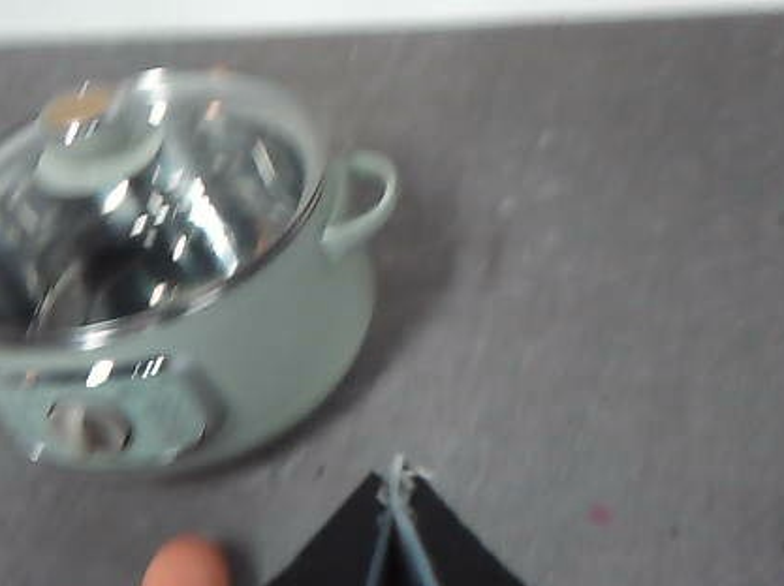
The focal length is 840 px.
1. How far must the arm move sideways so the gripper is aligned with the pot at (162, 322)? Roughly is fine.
Left 11 cm.
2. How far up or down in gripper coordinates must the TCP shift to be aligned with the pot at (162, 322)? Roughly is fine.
Down 7 cm.
